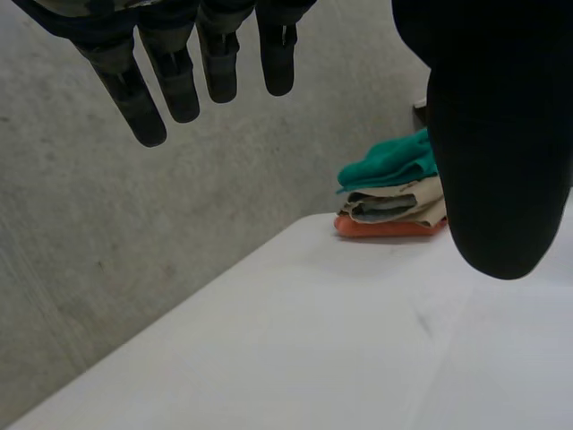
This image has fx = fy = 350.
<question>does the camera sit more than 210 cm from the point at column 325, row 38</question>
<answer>nope</answer>
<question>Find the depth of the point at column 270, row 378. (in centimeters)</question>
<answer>around 41.5 cm</answer>
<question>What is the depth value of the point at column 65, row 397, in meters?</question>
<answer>around 0.541 m</answer>
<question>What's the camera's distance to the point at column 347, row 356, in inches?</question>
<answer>around 16.0 in</answer>
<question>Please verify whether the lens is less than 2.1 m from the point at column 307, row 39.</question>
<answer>yep</answer>
